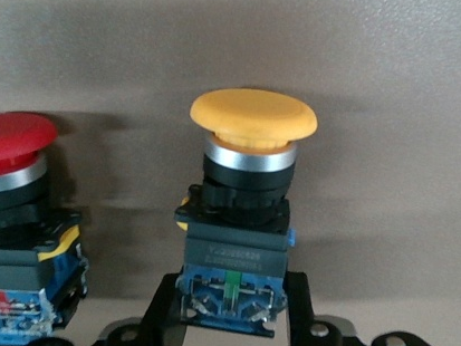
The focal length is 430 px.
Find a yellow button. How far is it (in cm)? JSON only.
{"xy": [250, 117], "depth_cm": 13.2}
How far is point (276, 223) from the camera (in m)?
0.141
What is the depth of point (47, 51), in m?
0.153
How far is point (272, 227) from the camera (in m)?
0.140
